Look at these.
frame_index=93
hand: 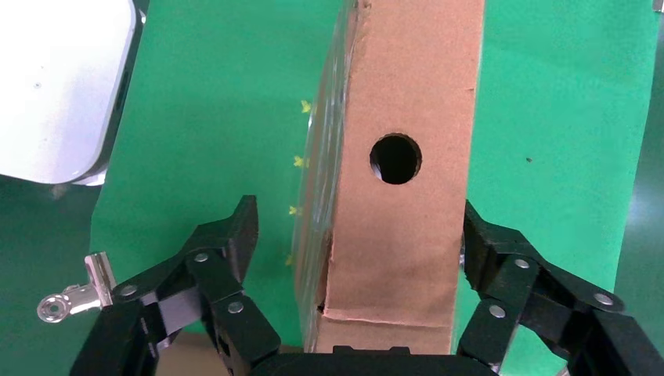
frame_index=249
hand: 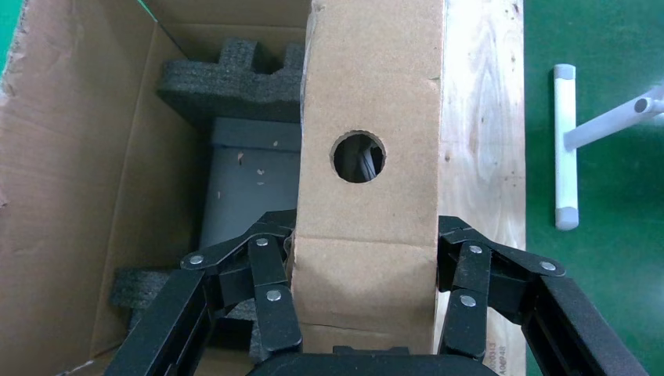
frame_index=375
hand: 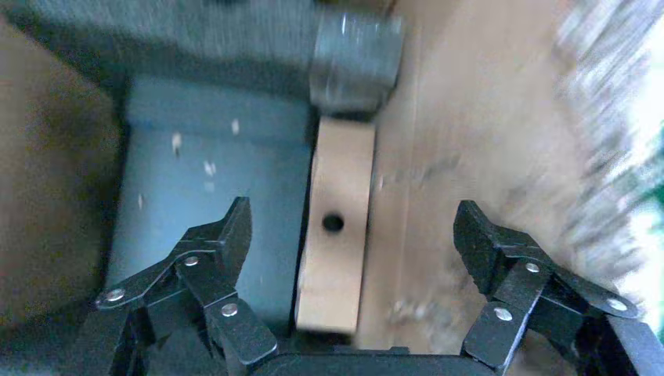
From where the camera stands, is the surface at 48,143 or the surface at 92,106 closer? the surface at 48,143
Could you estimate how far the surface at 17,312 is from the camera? 0.263 m
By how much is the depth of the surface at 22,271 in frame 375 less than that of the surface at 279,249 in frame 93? 0.121 m
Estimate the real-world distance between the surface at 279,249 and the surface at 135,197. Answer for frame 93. 0.170 m
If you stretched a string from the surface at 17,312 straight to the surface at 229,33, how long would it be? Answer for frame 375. 0.268 m
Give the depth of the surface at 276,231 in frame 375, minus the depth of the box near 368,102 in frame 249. 0.206 m
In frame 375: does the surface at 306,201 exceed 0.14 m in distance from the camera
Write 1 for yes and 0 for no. 1
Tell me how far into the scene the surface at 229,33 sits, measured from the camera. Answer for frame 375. 0.237 m
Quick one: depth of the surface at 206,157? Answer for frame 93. 0.386 m
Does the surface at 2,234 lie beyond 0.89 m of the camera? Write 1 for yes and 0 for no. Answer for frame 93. 0
